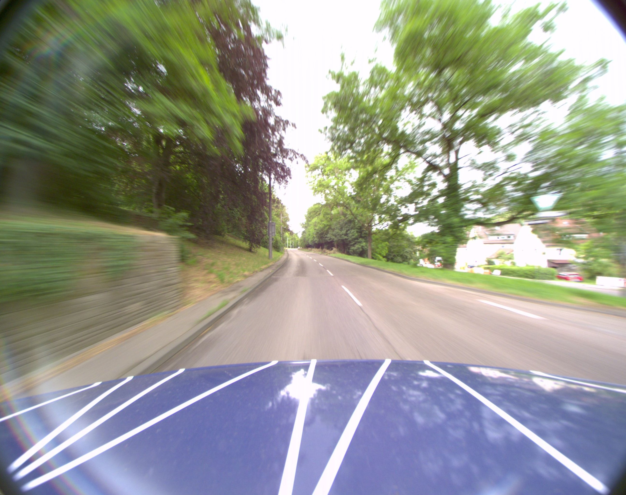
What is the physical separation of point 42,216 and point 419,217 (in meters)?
16.2

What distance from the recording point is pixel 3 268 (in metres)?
2.46

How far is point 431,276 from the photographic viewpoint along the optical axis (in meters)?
9.97

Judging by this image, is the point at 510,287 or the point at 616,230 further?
the point at 616,230

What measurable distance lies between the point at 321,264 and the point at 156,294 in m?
16.5

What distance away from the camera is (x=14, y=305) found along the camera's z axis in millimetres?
2456

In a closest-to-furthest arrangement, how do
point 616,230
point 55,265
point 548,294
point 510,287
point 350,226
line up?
point 55,265, point 548,294, point 510,287, point 616,230, point 350,226

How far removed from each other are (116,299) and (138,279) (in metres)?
0.56

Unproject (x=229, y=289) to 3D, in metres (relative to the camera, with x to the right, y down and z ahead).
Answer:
(-3.14, 1.48, 8.15)

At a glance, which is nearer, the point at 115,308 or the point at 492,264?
the point at 115,308

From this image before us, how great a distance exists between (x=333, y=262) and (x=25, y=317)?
20.0 m

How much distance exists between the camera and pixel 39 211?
4.29 metres

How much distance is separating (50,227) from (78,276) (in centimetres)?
128

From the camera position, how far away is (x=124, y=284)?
4016 mm

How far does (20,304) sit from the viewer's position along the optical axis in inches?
96.6

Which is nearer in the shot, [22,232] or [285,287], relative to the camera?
[22,232]

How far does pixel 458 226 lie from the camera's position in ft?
40.1

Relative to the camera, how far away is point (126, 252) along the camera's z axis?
4.02m

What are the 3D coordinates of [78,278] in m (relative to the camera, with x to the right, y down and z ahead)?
(-3.46, 0.42, 3.22)

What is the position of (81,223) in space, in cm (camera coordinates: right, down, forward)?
(-504, -56, 475)

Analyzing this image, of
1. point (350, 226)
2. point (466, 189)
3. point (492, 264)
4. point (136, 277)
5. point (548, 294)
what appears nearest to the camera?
point (136, 277)

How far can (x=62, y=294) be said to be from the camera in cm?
287

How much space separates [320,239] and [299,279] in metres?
47.2
